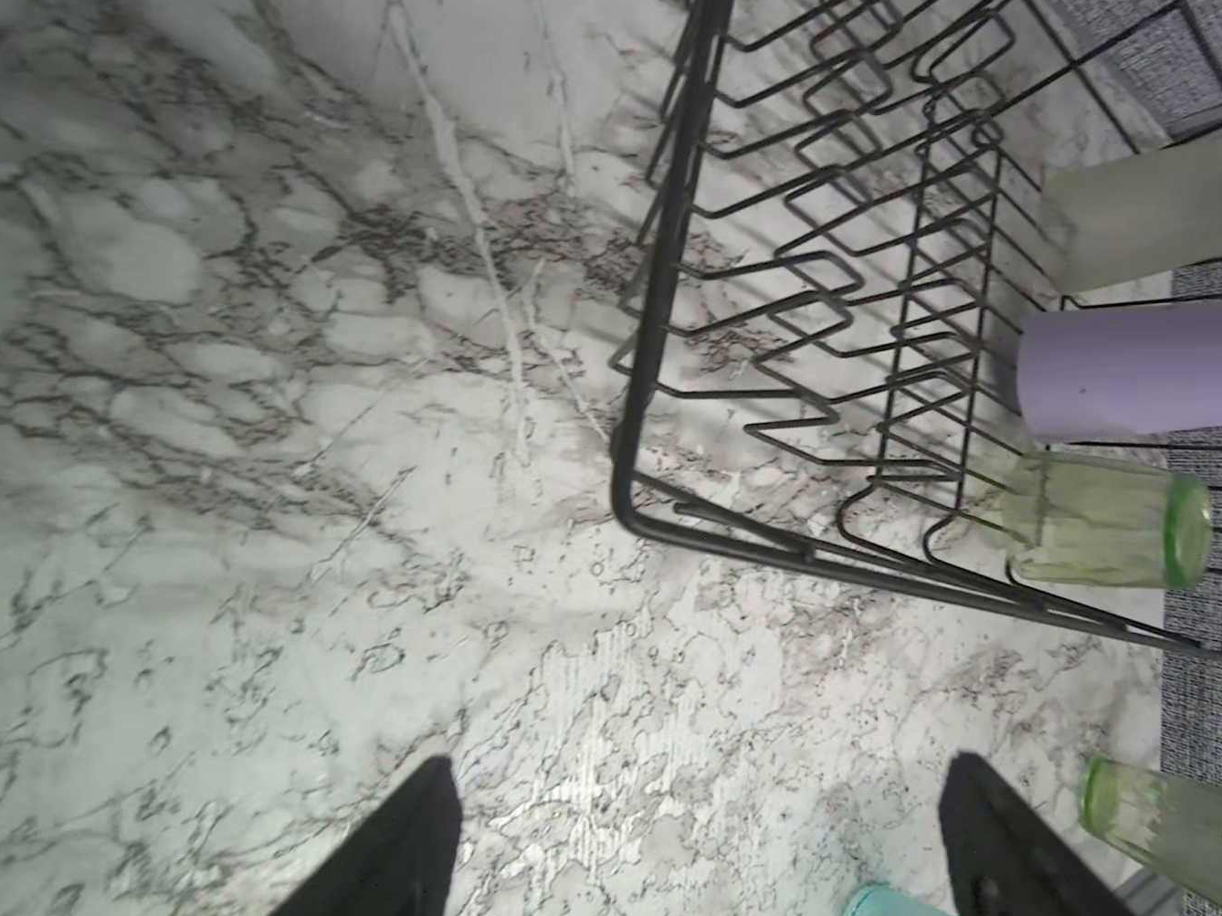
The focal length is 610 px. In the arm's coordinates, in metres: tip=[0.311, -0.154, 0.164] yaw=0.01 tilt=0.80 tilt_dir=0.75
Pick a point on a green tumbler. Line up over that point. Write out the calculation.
Green tumbler: pixel (1100, 522)
Where the gripper would land: (423, 613)
Offset right in the image ≈ 0.352 m
Offset up in the image ≈ 0.017 m
Image right, in the arm's axes = (cos(yaw), sin(yaw)) = (cos(0.01), sin(0.01)) = (1.000, 0.010)
Image up, in the arm's axes = (-sin(yaw), cos(yaw)) = (-0.010, 1.000)
Move = offset right * image right + offset up * image up = 0.352 * (1.000, 0.010) + 0.017 * (-0.010, 1.000) = (0.352, 0.021) m
Target = tip + move = (0.311, -0.154) + (0.352, 0.021) = (0.663, -0.133) m
Distance to move = sqrt(0.352^2 + 0.021^2) = 0.353 m
Lined up already (within 0.02 m)? 0.353 >= 0.02, so no
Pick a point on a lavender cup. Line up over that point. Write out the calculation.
Lavender cup: pixel (1151, 372)
Where the gripper would land: (423, 613)
Offset right in the image ≈ 0.368 m
Offset up in the image ≈ 0.099 m
Image right, in the arm's axes = (cos(yaw), sin(yaw)) = (cos(0.01), sin(0.01)) = (1.000, 0.010)
Image up, in the arm's axes = (-sin(yaw), cos(yaw)) = (-0.010, 1.000)
Move = offset right * image right + offset up * image up = 0.368 * (1.000, 0.010) + 0.099 * (-0.010, 1.000) = (0.367, 0.103) m
Target = tip + move = (0.311, -0.154) + (0.367, 0.103) = (0.678, -0.051) m
Distance to move = sqrt(0.367^2 + 0.103^2) = 0.381 m
Lined up already (within 0.02 m)? 0.381 >= 0.02, so no
